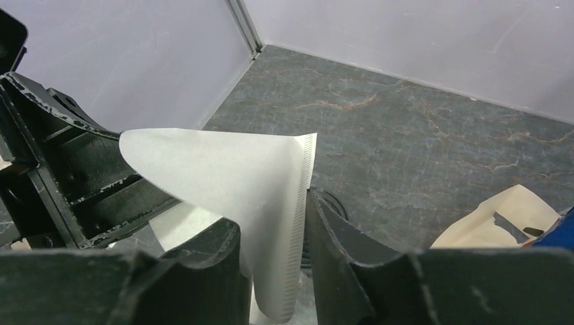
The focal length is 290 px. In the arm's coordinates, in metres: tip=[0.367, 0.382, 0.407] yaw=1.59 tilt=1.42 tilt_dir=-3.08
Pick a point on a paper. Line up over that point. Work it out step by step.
Paper: pixel (237, 174)
Going straight down, the gripper lands at: (281, 197)
Gap right in the picture ≈ -0.016 m
Gap up in the picture ≈ 0.005 m
Picture right, in the arm's axes = (cos(yaw), sin(yaw)) = (cos(1.59), sin(1.59)) = (-0.019, 1.000)
Picture up, in the arm's axes = (-sin(yaw), cos(yaw)) = (-1.000, -0.019)
Move = gap right × picture right + gap up × picture up = -0.016 × (-0.019, 1.000) + 0.005 × (-1.000, -0.019) = (-0.005, -0.016) m
New position = tip + move = (0.367, 0.382) + (-0.005, -0.016) = (0.362, 0.366) m
Length of the move = √((-0.005)² + (-0.016)²) = 0.017 m
Lined up to begin with (within 0.02 m)? 0.017 < 0.02, so yes
